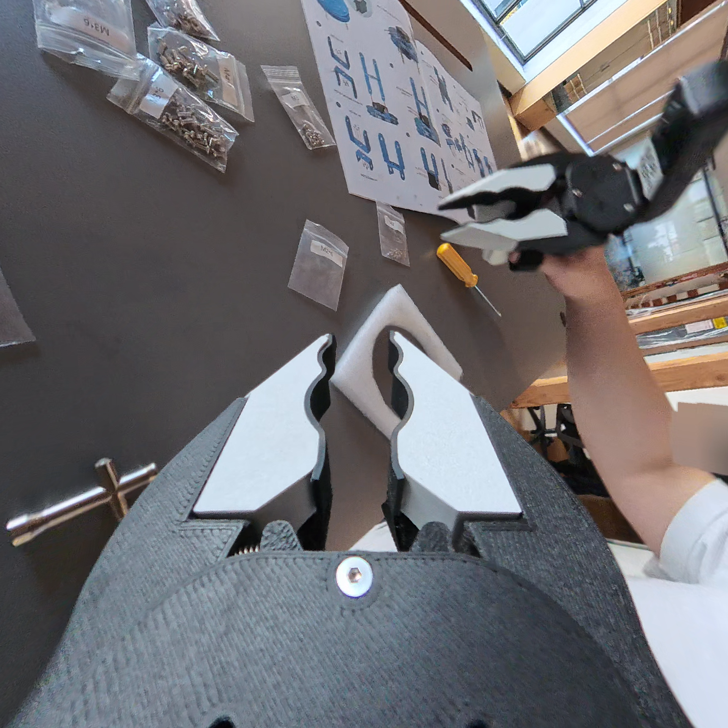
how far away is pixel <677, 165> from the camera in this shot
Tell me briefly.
The camera is separated from pixel <677, 165> by 21.2 cm.

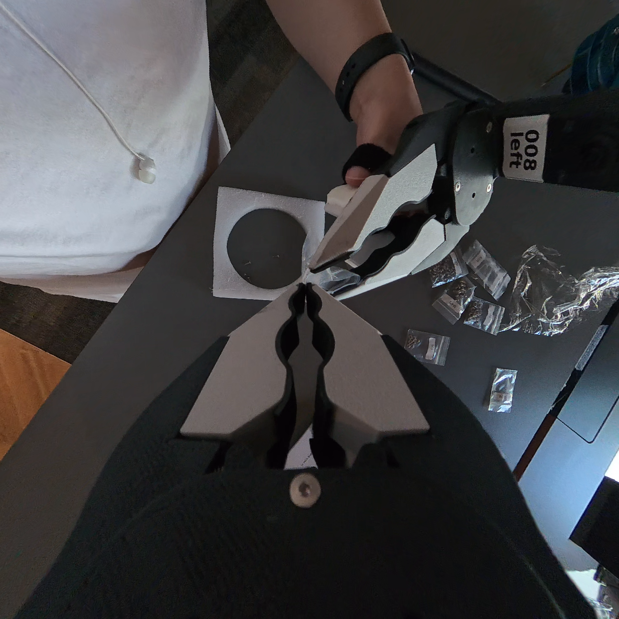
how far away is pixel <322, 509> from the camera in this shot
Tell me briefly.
The camera is separated from pixel <322, 509> by 4.8 cm.

